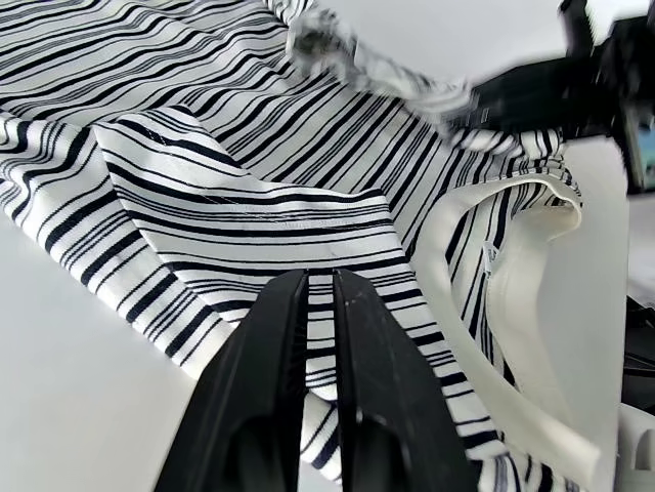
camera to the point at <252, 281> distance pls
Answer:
13.6 cm.
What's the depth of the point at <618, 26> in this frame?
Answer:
13.7 cm.
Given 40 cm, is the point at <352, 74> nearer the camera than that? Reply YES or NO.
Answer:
YES.
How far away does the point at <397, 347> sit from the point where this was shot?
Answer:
6.3 cm.
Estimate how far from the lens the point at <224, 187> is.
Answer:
15.2 cm.
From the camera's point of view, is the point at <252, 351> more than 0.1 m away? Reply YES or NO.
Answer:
NO.
